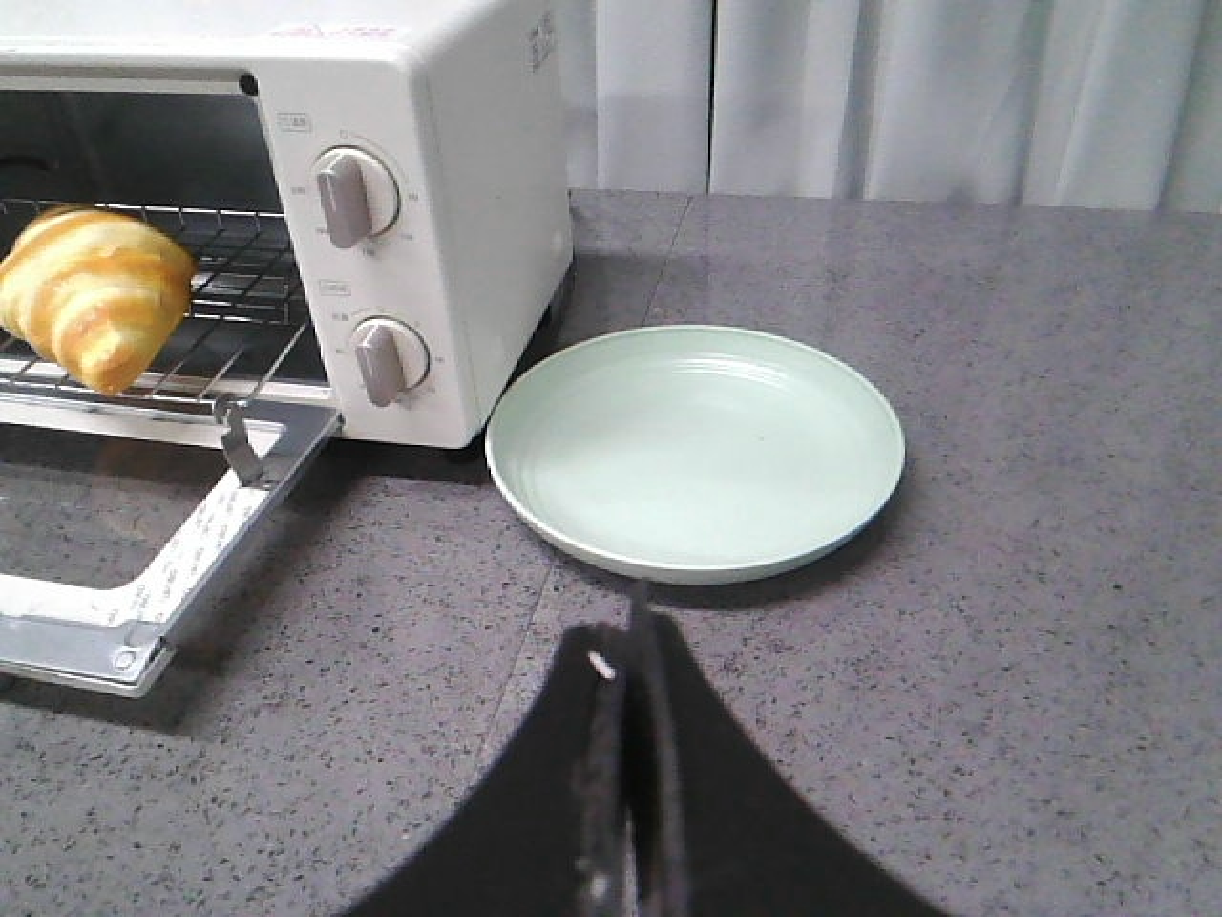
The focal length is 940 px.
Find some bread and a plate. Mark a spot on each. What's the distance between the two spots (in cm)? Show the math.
Bread: at (96, 285), depth ≈ 40.3 cm
Plate: at (673, 453), depth ≈ 47.0 cm
Gap in the image plane ≈ 26.0 cm
Depth gap = 47.0 − 40.3 = 6.7 cm
Distance = √(gap in the image plane² + depth gap²) = √(26.0² + 6.7²) = 26.8 cm
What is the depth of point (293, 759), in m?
0.34
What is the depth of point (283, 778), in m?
0.33
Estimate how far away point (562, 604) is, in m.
0.39
